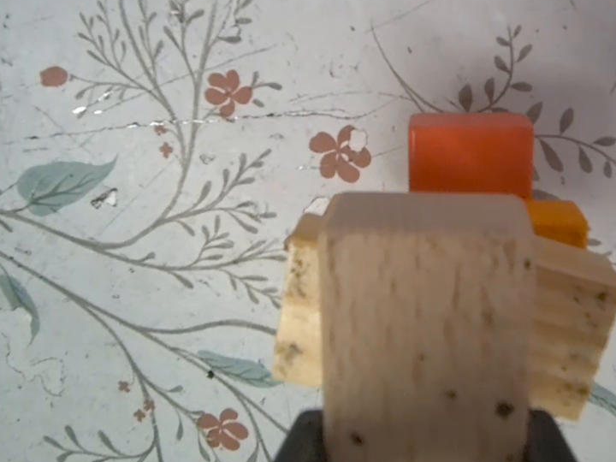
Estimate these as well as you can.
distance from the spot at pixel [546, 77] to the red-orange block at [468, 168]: 41mm
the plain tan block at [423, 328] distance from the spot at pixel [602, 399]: 131mm
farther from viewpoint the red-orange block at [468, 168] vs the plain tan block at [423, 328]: the red-orange block
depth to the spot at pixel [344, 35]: 155mm
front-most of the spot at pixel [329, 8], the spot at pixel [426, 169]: the spot at pixel [426, 169]
